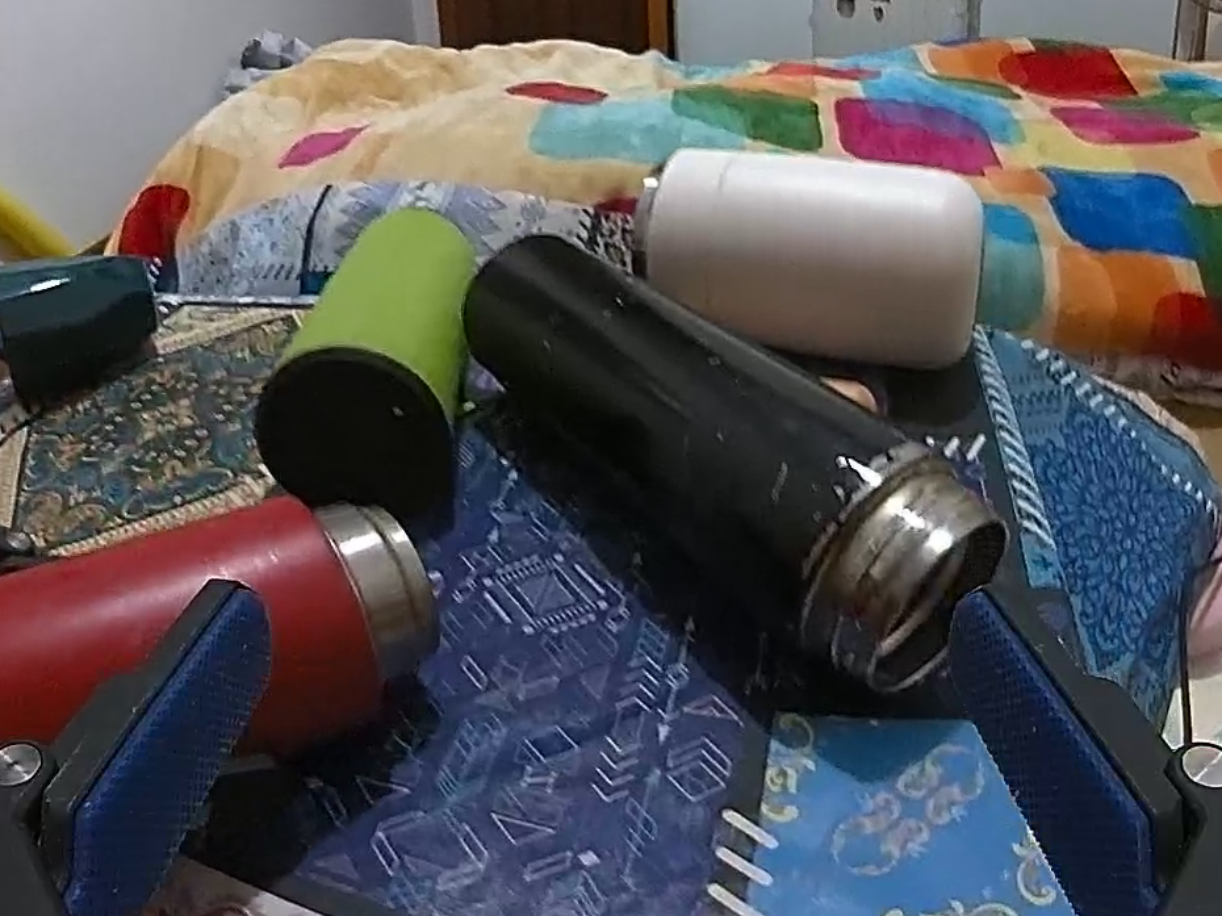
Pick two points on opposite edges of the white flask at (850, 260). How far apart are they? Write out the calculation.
True size ≈ 13.5 cm
Endpoints: (636, 237), (980, 275)
Apparent size = √((980 - 636)² + (275 - 237)²) = 346 px
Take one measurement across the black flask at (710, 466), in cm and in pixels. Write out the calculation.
True size ≈ 5.5 cm
Endpoints: (670, 533), (777, 357)
Apparent size = √((777 - 670)² + (533 - 357)²) = 206 px
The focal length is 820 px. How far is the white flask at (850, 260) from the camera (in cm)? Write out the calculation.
Depth = focal length × true size / apparent size = 820 × 13.5 / 346 = 32.0 cm
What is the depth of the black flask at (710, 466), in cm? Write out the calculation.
Depth = focal length × true size / apparent size = 820 × 5.5 / 206 = 21.9 cm
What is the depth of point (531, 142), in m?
0.643
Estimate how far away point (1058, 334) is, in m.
0.564
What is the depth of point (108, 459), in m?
0.302
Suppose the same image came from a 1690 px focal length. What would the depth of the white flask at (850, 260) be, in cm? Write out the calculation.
Depth = focal length × true size / apparent size = 1690 × 13.5 / 346 = 65.9 cm
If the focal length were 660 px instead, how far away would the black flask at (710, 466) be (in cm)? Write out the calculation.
Depth = focal length × true size / apparent size = 660 × 5.5 / 206 = 17.6 cm
